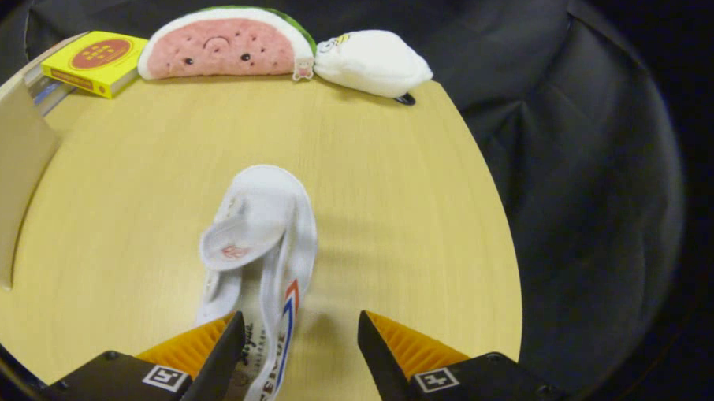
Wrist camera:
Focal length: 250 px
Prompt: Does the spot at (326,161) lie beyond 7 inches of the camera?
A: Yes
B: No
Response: A: Yes

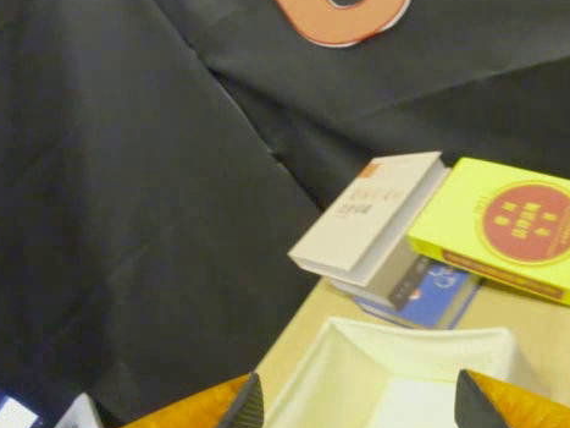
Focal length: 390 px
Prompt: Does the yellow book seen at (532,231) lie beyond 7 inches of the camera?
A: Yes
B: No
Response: A: Yes

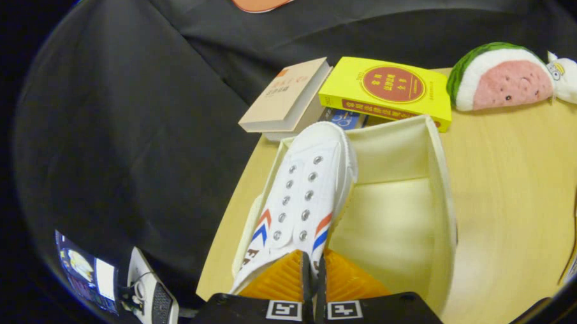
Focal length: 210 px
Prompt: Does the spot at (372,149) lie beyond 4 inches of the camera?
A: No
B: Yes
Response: B: Yes

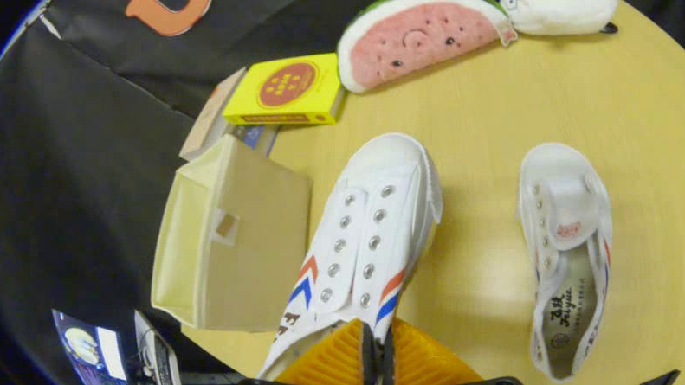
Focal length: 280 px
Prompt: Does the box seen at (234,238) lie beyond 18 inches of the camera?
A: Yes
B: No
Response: B: No

